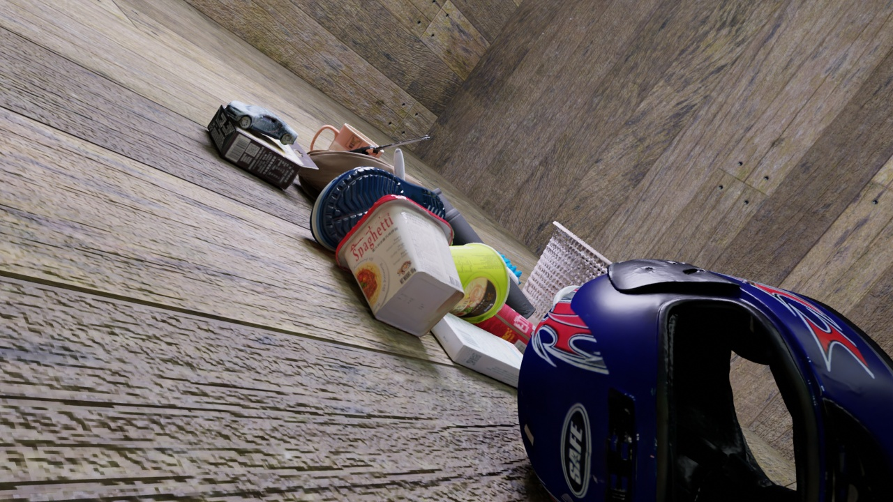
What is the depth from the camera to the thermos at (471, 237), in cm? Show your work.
Edge pixels: (433, 190), (528, 300)
True size across the line of sight ≈ 22.8 cm
Size in pixels = √((528 − 433)² + (300 − 190)²) = 145 px
Focal length ≈ 640 px
Depth = focal length × true size / size in pixels = 640 × 22.8 / 145 = 100.6 cm
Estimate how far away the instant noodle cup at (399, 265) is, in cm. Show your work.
Edge pixels: (361, 218), (452, 308)
True size across the line of sight ≈ 14.4 cm
Size in pixels = √((452 − 361)² + (308 − 218)²) = 128 px
Depth = focal length × true size / size in pixels = 640 × 14.4 / 128 = 72.0 cm
